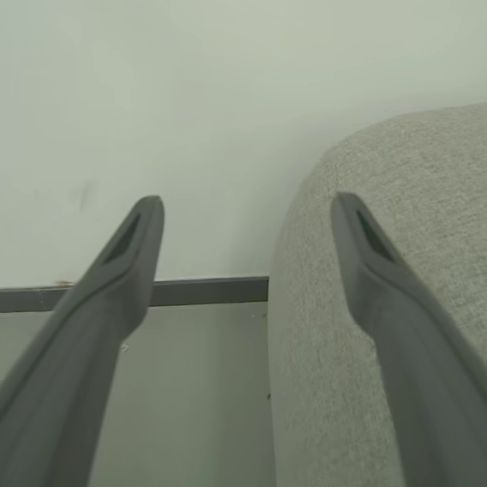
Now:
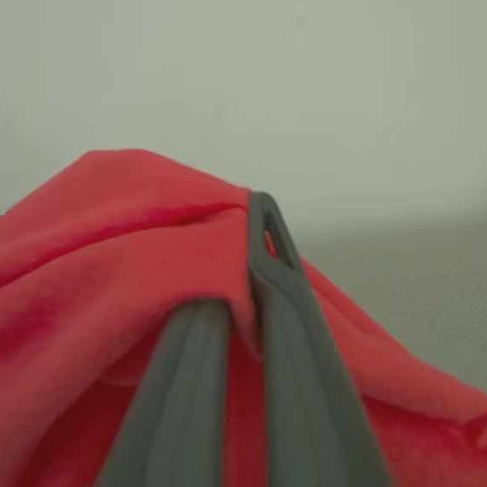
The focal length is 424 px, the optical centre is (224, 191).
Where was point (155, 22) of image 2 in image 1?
out of view
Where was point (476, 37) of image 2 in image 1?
out of view
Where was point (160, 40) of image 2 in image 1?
out of view
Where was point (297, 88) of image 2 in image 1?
out of view
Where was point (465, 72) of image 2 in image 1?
out of view
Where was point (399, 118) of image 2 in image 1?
out of view
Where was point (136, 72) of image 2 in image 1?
out of view
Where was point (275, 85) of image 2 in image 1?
out of view
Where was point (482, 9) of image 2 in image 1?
out of view
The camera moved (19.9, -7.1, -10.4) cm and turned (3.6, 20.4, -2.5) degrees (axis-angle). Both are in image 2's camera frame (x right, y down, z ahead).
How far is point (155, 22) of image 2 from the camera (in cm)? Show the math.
In image 1: out of view, so can't triangulate
Estimated depth ≈ 37.9 cm
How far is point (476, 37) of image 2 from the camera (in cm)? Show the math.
In image 1: out of view, so can't triangulate
Estimated depth ≈ 41.8 cm
